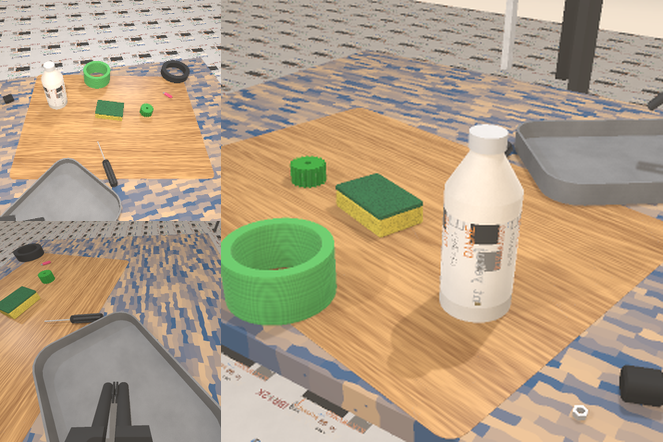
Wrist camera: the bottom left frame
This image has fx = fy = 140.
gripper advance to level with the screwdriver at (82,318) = 16.3 centimetres
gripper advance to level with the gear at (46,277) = 28.9 centimetres
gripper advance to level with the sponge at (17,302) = 20.8 centimetres
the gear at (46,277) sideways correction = left: 22.4 centimetres
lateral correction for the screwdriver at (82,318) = left
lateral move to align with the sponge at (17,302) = left: 25.6 centimetres
